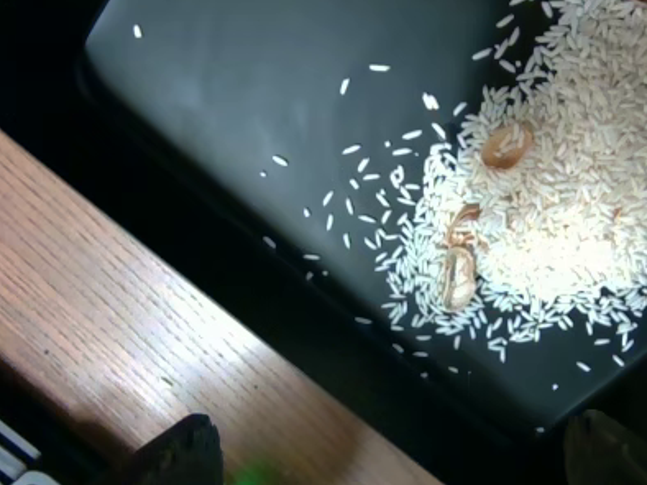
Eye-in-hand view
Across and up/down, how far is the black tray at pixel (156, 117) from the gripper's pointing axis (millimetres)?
left by 89 millimeters; up by 29 millimeters
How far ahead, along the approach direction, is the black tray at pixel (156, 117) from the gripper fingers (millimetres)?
136 millimeters
